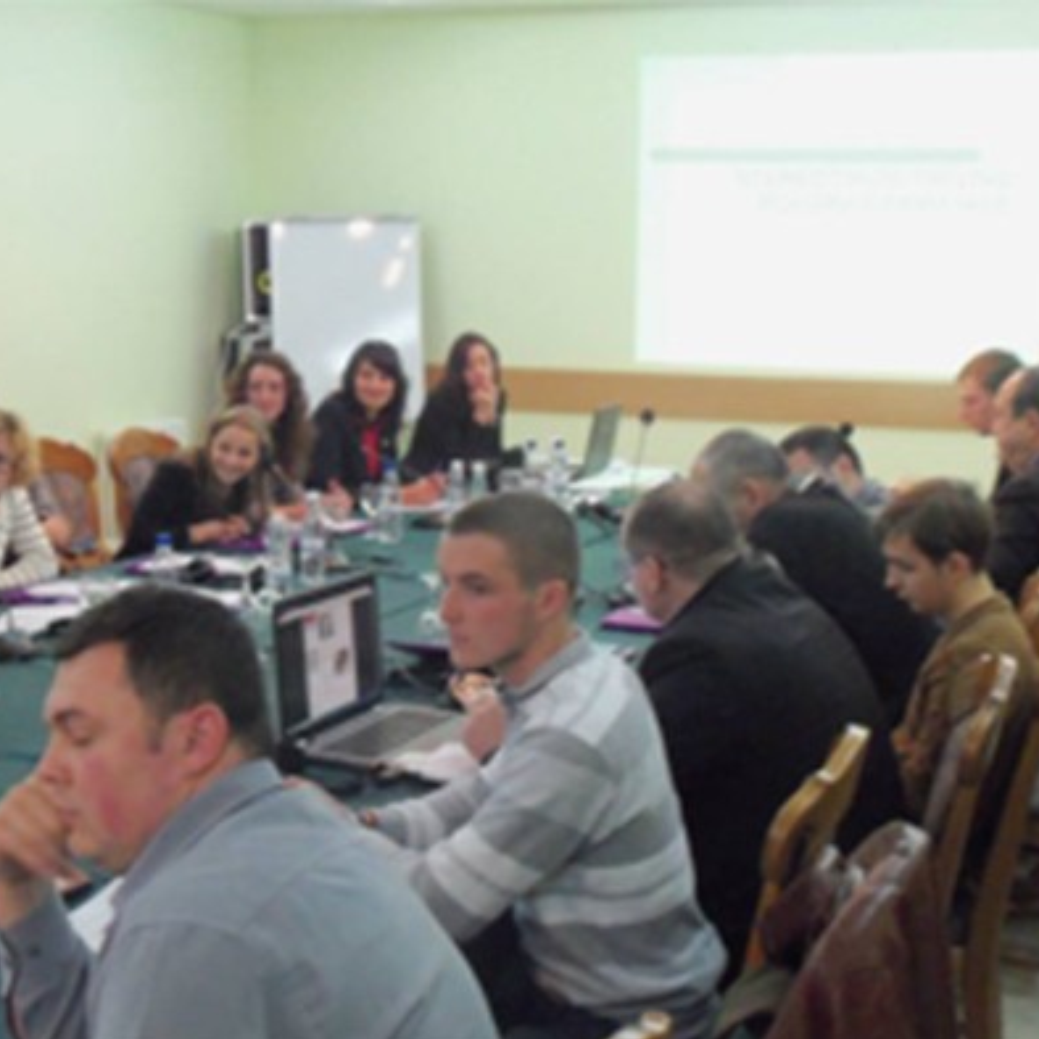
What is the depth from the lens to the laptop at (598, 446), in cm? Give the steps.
Edge pixels: (611, 405), (591, 475)
True size parallel to the image plane ≈ 28.4 cm
Apparent size = √((611 - 591)² + (475 - 405)²) = 73 px
Focal length ≈ 1720 px
Depth = focal length · true size / apparent size = 1720 · 28.4 / 73 = 669.2 cm
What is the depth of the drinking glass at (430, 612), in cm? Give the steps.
Edge pixels: (430, 571), (430, 641)
True size parallel to the image plane ≈ 15.6 cm
Apparent size = 641 - 571 = 70 px
Depth = focal length · true size / apparent size = 1720 · 15.6 / 70 = 383.3 cm
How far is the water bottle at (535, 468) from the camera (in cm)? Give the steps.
Edge pixels: (536, 440), (534, 491)
True size parallel to the image plane ≈ 19.1 cm
Apparent size = √((536 - 534)² + (491 - 440)²) = 51 px
Depth = focal length · true size / apparent size = 1720 · 19.1 / 51 = 644.2 cm
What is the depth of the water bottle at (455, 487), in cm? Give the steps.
Edge pixels: (455, 459), (455, 508)
True size parallel to the image plane ≈ 17.2 cm
Apparent size = 508 - 459 = 49 px
Depth = focal length · true size / apparent size = 1720 · 17.2 / 49 = 603.8 cm
